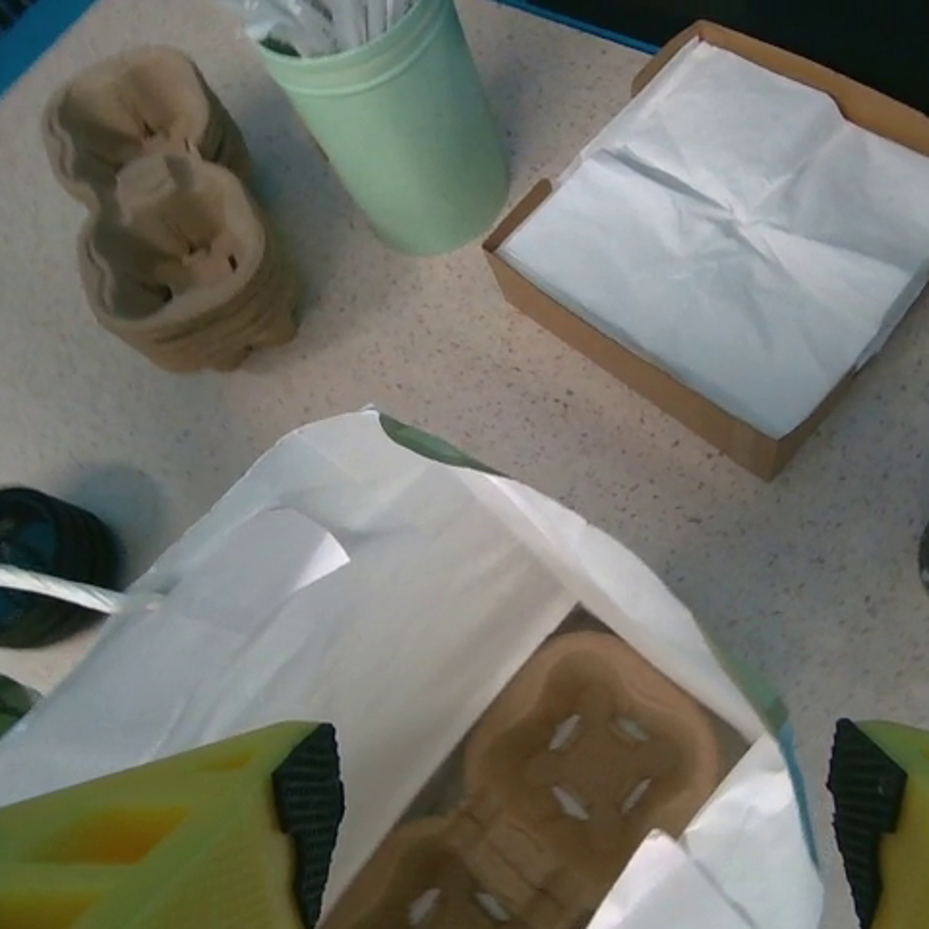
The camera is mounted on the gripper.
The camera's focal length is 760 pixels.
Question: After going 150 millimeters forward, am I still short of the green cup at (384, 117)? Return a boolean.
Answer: true

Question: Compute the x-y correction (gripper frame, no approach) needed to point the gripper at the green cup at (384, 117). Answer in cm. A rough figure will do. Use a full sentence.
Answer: To line the gripper up with the green cup at (384, 117) in its own frame, it should move 10 centimeters left and 6 centimeters up.

